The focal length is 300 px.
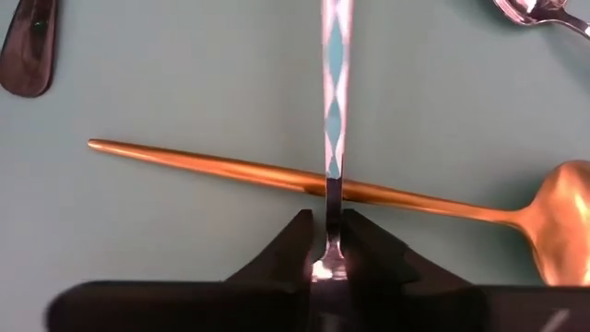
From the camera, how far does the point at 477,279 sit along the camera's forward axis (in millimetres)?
106

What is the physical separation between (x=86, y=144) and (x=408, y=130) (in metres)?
0.125

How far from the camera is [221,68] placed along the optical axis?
0.119 metres

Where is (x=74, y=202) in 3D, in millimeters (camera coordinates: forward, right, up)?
(112, -85, -13)

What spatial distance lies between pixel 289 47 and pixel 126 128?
0.071 meters

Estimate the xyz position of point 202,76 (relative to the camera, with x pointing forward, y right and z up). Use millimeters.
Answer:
(118, -38, 37)

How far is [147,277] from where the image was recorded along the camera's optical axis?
108 mm

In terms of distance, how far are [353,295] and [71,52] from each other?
0.468 ft

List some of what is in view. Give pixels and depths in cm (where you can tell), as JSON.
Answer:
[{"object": "teal-handled spoon", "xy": [333, 83]}, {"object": "gold spoon", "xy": [304, 180], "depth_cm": 10.6}]

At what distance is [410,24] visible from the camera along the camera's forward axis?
4.73 inches

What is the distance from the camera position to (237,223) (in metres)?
0.110

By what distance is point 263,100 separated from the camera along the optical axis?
0.382 ft

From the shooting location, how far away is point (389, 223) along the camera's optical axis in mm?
109

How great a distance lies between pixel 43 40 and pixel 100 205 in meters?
0.072

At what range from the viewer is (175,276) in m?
0.108
